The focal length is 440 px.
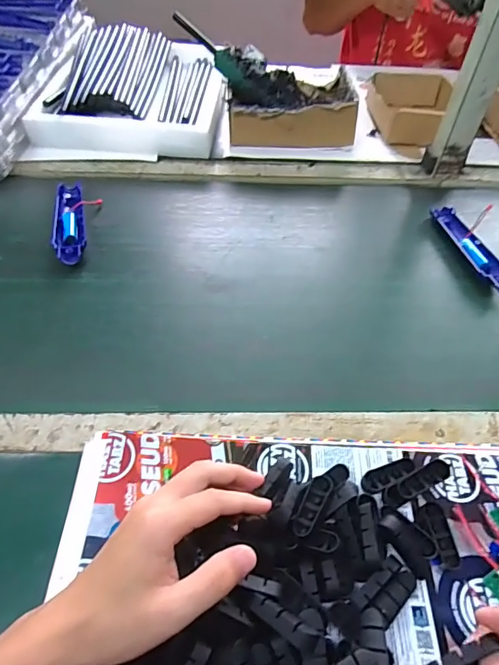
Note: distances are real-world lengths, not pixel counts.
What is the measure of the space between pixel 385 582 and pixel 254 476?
0.116 metres

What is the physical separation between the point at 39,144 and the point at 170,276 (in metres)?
0.353

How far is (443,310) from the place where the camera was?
0.538 meters

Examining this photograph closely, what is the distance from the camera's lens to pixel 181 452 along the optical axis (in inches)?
14.61

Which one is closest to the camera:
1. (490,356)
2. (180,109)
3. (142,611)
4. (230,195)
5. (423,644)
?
(142,611)

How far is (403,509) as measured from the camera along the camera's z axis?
1.164 feet

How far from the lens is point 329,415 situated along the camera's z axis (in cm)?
41.7

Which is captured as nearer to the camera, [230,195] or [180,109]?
[230,195]

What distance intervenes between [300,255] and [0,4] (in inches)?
35.89

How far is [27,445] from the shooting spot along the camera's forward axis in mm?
384

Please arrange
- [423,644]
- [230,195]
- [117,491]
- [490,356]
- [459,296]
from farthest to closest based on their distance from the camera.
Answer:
[230,195] > [459,296] > [490,356] > [117,491] > [423,644]

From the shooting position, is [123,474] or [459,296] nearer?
[123,474]

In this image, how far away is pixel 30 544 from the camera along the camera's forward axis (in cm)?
33.1

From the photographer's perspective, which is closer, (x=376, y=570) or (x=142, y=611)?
(x=142, y=611)

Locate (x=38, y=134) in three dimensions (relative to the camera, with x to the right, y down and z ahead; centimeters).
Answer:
(-32.8, -30.8, 68.1)

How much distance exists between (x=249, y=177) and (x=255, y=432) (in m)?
0.442

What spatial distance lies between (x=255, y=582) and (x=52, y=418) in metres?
0.233

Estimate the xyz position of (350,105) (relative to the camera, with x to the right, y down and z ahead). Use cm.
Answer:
(15.9, -35.6, 68.5)

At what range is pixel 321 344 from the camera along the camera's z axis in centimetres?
48.4

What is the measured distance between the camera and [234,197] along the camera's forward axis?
0.655 meters

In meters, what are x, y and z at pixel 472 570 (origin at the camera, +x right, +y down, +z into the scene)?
(0.167, 0.178, 0.327)

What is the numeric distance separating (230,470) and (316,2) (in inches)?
45.21

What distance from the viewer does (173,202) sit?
2.110 feet
